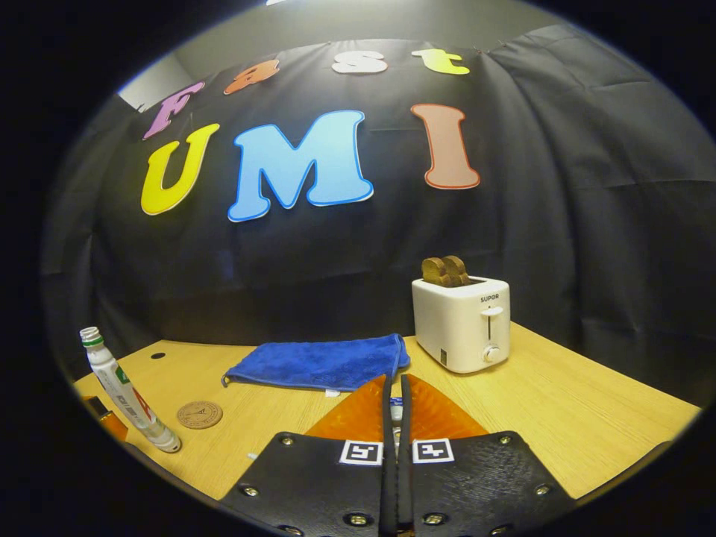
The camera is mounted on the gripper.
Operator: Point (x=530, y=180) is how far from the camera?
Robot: Approximately 48.6 centimeters.
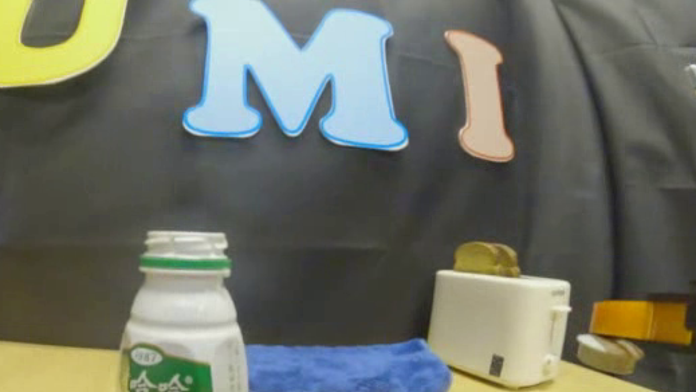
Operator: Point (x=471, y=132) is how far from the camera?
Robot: Approximately 86.1 centimeters.
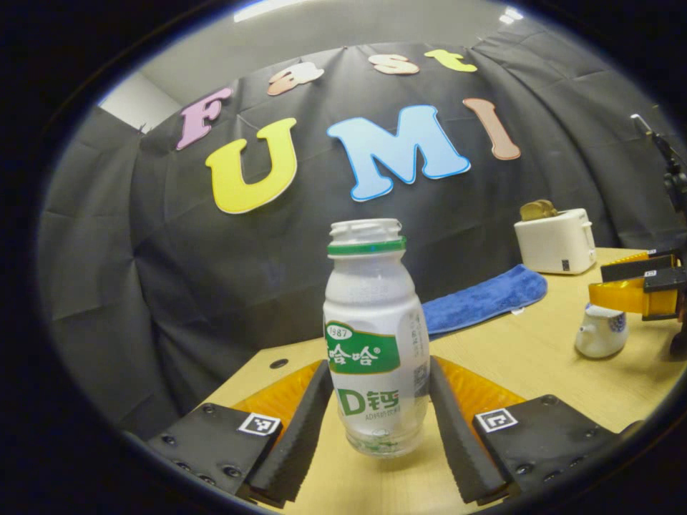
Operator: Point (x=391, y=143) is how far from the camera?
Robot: Approximately 61.3 centimeters.
